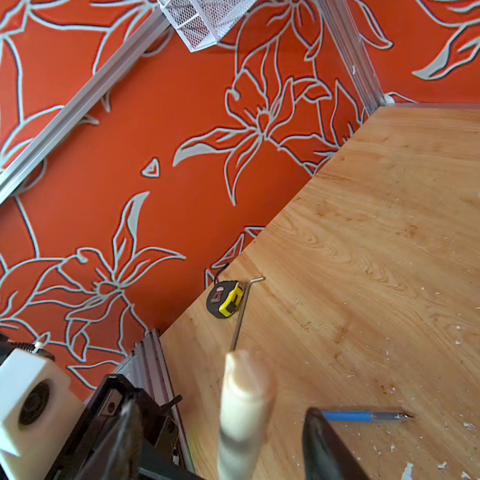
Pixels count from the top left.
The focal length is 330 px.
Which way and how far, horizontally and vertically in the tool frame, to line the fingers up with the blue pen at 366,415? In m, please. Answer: right: 0.168 m, down: 0.246 m
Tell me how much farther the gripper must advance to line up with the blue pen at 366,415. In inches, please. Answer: ~7.2 in
